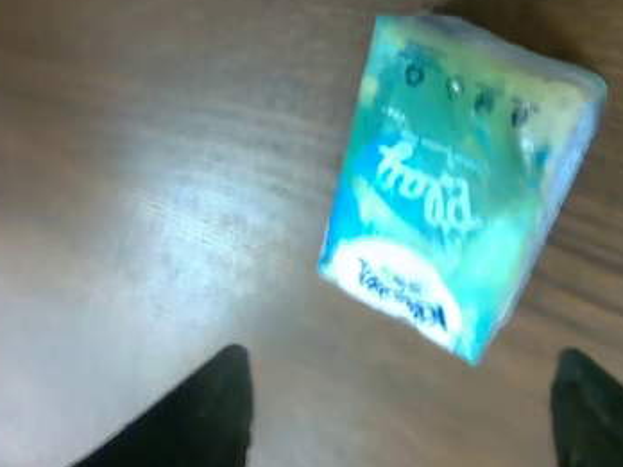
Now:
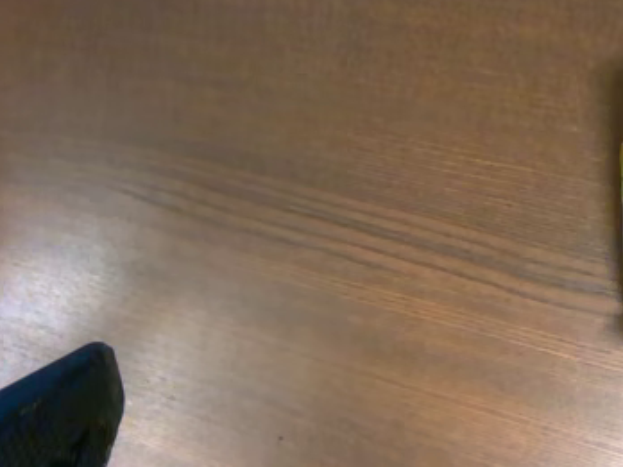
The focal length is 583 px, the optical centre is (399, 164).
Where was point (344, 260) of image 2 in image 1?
out of view
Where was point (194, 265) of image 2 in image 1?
[524, 405]
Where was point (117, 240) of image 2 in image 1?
[349, 318]
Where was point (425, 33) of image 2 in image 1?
out of view
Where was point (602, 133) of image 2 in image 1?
out of view
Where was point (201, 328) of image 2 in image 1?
out of view
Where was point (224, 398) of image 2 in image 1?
out of view
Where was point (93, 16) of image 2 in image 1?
out of view
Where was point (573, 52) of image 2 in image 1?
out of view
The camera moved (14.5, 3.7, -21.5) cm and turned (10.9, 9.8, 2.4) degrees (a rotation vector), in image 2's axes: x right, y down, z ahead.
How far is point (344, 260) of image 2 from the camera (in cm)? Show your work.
Match in image 1: out of view, so can't triangulate
Estimated depth ≈ 34.5 cm
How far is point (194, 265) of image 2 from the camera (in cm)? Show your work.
Match in image 1: (524, 405)
Lens distortion: small
With the camera's turn undone = (524, 405) rotated by (-10.9, -9.8, -2.4) degrees = (443, 536)
Disparity in y = 536 - 265 = 271 px
Pixels from centre = 536 - 164 = 372 px
Depth = (focal length · move down - pixels from centre · move ahead) / disparity = (583 · 3.7 - 372 · (-21.5)) / 271 = (2157.1 - (-7998)) / 271 = 10155.1 / 271 = 37.5 cm
